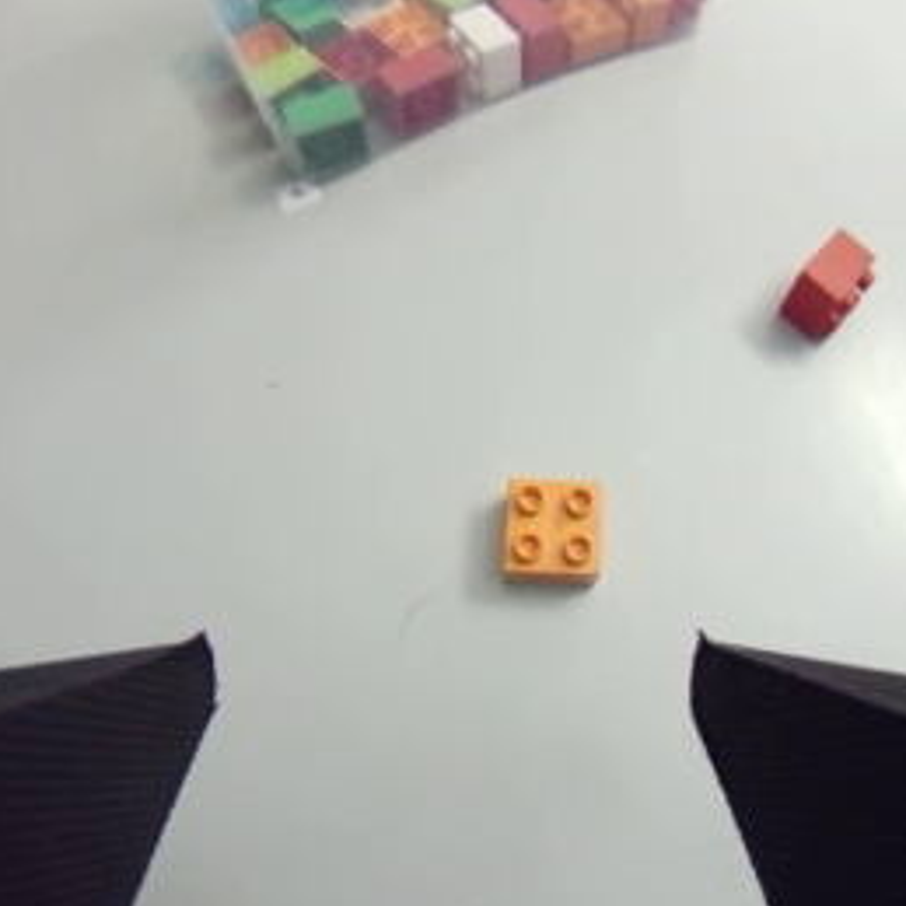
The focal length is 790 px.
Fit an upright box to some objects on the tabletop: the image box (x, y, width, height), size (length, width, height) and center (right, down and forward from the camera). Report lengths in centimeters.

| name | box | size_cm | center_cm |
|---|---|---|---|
| red toy brick | [780, 231, 95, 108] | [3.6, 2.3, 3.1] | [14.8, -6.2, 28.5] |

